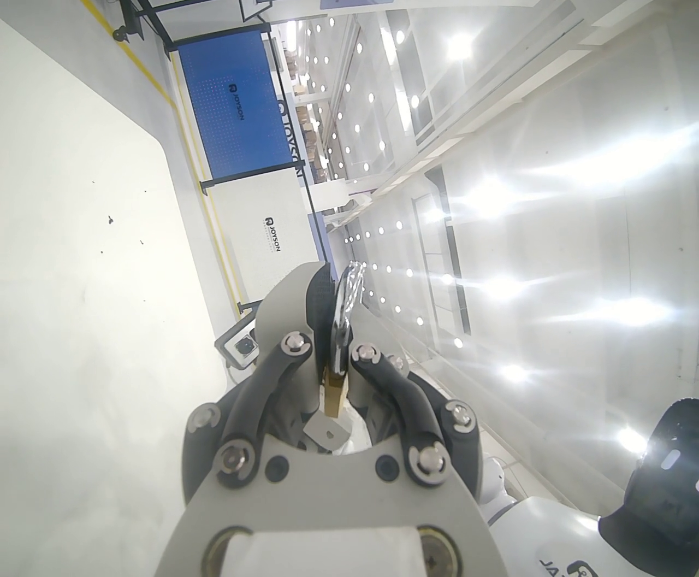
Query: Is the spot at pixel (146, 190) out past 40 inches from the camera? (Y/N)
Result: N
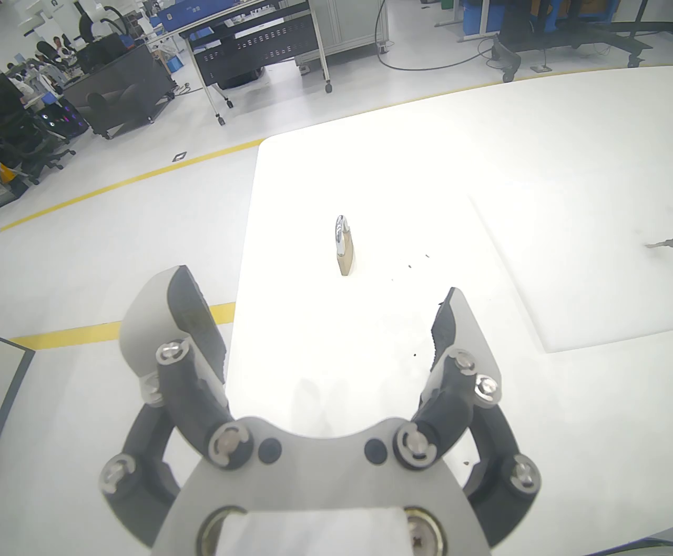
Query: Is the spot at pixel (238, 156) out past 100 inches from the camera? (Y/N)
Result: N
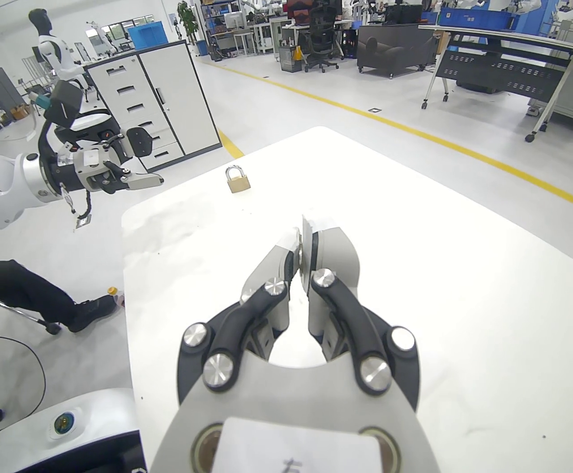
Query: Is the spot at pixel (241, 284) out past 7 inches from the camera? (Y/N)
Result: Y
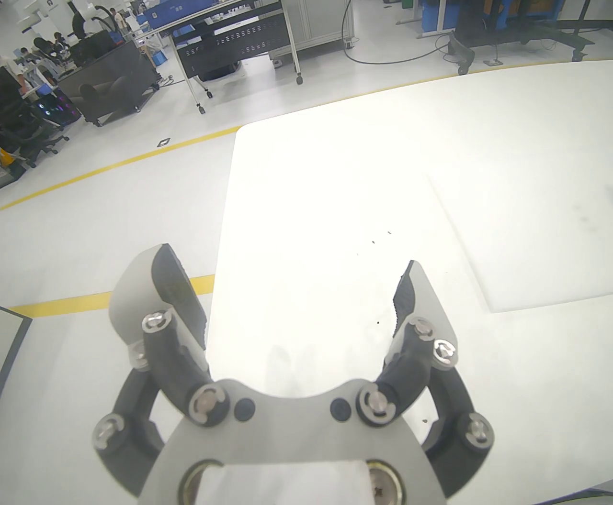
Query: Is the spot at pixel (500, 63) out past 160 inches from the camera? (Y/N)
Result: N
